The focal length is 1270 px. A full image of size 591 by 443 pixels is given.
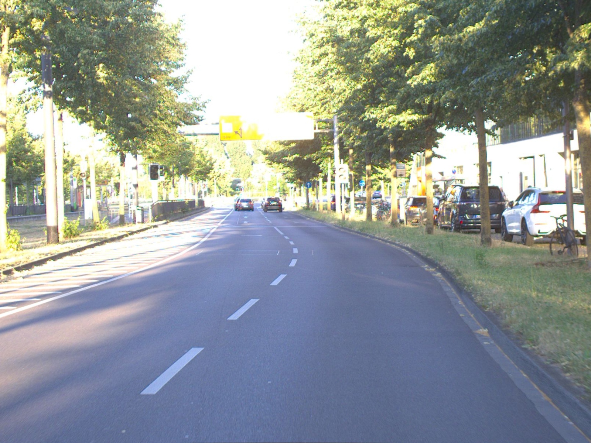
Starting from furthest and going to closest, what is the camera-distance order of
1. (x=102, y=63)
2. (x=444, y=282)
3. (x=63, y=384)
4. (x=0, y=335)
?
(x=102, y=63), (x=444, y=282), (x=0, y=335), (x=63, y=384)

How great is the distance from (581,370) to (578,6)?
525 inches

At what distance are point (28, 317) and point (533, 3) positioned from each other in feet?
37.4

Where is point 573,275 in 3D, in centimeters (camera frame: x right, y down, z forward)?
(412, 80, 1880)

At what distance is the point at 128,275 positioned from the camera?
22587mm

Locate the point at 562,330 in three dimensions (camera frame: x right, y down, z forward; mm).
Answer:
(2410, 979, 11460)

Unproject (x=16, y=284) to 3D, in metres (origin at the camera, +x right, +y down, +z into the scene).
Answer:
(-4.51, 1.01, 20.41)

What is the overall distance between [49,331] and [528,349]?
5358mm

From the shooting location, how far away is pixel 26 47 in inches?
1286

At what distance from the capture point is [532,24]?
73.1 ft

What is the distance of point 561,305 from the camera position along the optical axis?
46.2ft

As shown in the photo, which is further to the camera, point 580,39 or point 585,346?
point 580,39

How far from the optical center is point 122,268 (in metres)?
25.2

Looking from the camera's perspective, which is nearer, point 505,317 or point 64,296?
point 505,317

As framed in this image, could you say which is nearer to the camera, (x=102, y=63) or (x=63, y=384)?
(x=63, y=384)

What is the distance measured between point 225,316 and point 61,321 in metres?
2.00

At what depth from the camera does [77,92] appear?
3972 cm

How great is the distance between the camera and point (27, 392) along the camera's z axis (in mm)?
9567

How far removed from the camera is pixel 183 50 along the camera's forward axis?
49.8 meters

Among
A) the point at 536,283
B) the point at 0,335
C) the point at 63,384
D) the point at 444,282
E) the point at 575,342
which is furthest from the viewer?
the point at 444,282

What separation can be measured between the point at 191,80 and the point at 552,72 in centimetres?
3886

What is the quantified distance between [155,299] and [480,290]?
4521mm

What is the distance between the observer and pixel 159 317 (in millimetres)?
15182
